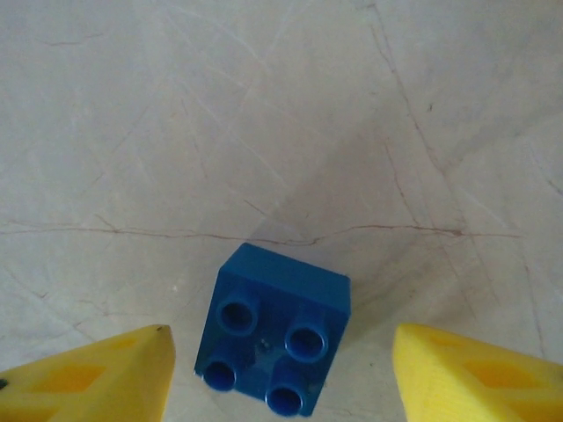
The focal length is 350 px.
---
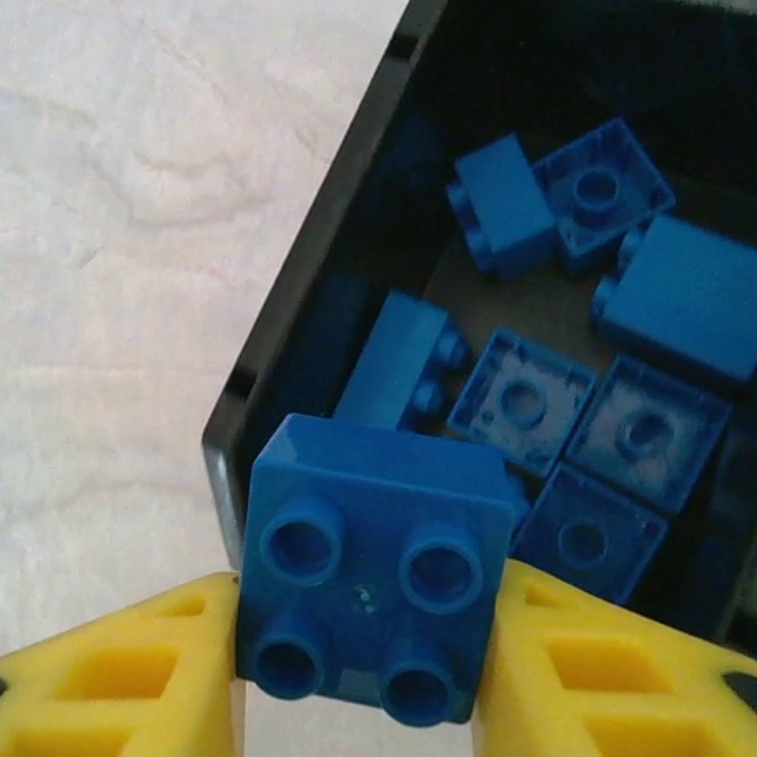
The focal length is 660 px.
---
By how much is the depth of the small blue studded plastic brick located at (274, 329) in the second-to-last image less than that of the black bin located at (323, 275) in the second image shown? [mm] 77 millimetres.
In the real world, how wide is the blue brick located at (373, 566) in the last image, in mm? 31 millimetres.
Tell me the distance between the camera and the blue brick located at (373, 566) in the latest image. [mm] 79 millimetres.
